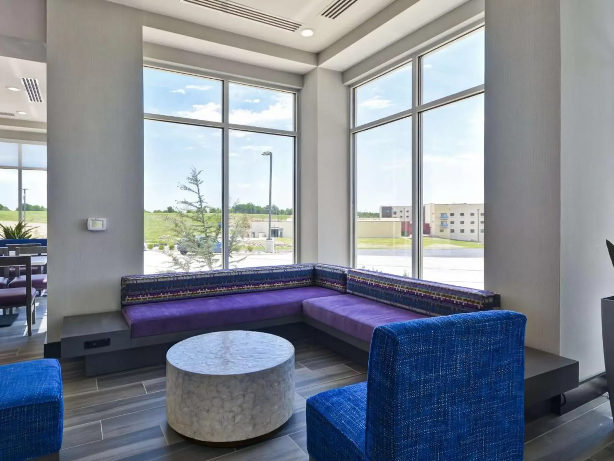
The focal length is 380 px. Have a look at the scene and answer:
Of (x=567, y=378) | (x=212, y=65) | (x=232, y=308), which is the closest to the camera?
(x=567, y=378)

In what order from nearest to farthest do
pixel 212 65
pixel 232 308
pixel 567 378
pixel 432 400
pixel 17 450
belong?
pixel 432 400
pixel 17 450
pixel 567 378
pixel 232 308
pixel 212 65

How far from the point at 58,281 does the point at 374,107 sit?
4.01 meters

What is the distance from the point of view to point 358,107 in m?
5.09

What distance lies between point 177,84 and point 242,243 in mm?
2073

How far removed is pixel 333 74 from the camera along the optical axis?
16.4ft

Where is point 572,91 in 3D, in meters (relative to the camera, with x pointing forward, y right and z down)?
(2.67, 1.79, -0.94)

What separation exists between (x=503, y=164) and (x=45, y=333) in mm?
4780

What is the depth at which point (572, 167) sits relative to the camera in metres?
2.70

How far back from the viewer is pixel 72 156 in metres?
3.33

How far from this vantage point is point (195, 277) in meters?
3.90

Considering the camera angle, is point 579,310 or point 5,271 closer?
point 579,310

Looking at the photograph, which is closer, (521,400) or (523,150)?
(521,400)

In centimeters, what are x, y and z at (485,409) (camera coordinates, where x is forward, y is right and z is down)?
(135, 60, 60)

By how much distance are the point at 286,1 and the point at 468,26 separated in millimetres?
1739

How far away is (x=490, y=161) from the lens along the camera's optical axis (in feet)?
10.1

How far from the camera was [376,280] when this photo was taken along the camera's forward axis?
151 inches

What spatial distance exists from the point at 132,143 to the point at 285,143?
2.14 m

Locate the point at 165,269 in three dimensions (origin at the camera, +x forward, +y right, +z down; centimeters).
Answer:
(425, -164, 45)

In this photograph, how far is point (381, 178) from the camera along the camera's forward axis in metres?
4.72

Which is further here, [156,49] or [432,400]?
[156,49]

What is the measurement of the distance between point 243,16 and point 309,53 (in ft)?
3.97

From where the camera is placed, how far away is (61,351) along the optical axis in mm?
2859
